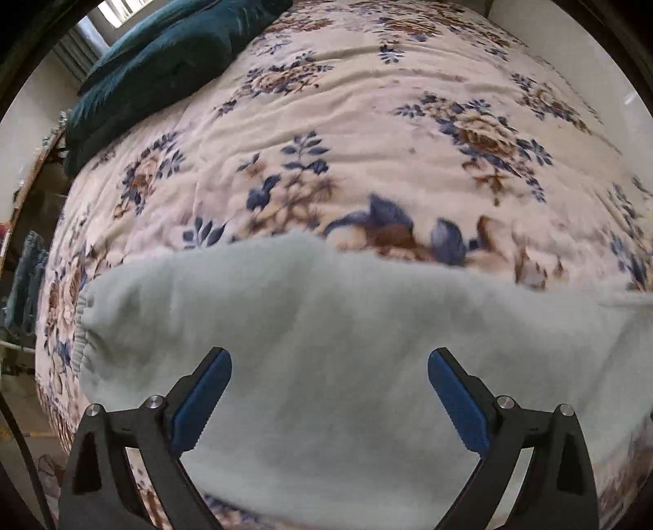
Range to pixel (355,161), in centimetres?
29.4 centimetres
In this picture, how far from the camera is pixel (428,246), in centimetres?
24.7 centimetres
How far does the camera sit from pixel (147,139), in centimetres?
45.1 centimetres
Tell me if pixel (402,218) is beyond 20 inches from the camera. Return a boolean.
False
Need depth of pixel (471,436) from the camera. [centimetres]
6.3 centimetres
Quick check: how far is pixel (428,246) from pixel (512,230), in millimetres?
120 millimetres
